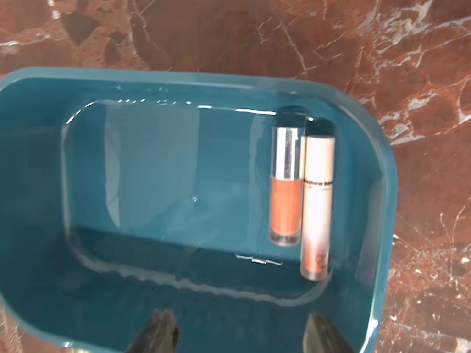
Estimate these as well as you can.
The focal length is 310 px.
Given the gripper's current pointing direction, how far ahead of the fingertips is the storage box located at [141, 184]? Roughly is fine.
6 in.
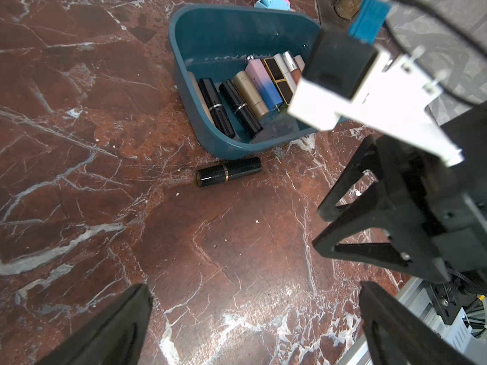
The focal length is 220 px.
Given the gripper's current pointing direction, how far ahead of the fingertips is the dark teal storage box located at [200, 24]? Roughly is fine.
9 in.
